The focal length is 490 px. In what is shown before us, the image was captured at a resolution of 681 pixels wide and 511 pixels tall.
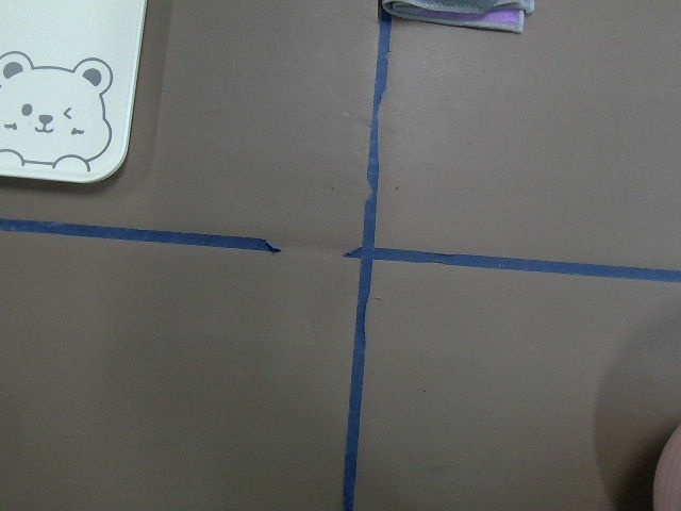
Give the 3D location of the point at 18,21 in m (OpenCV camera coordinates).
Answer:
(-0.280, -0.201, 0.423)

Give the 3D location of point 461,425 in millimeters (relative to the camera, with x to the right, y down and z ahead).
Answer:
(98, 140, 403)

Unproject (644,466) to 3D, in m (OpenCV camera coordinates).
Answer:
(0.249, 0.175, 0.403)

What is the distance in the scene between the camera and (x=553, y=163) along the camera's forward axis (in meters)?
0.425

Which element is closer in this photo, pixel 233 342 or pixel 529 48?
pixel 233 342

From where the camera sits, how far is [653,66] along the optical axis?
435 mm

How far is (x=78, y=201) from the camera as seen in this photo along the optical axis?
0.410 metres

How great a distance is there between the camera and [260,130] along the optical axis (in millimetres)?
420

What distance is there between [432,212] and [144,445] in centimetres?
30.3

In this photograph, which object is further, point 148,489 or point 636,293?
point 636,293

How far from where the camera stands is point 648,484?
402 millimetres

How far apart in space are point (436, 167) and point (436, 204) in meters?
0.032

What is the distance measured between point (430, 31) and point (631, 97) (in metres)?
0.187

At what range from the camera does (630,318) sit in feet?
1.360

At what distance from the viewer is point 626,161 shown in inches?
16.80

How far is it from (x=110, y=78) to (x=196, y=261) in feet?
0.572

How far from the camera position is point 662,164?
1.403 ft

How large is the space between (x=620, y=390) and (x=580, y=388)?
34mm

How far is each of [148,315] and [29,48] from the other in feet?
0.830

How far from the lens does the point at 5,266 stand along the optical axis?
40.3 cm
